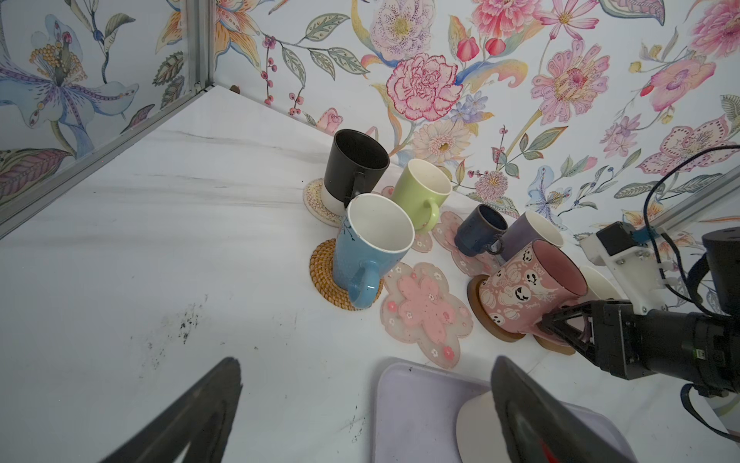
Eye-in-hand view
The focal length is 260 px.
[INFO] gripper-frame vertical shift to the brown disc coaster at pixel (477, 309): 21.0 cm down.
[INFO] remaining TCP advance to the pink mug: 21.5 cm.
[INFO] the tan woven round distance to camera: 34.6 cm.
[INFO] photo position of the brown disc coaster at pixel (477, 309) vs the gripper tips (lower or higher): Higher.
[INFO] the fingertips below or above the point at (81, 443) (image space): Above.
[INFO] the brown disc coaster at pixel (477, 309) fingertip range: 37.5 cm.
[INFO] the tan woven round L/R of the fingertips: Left.
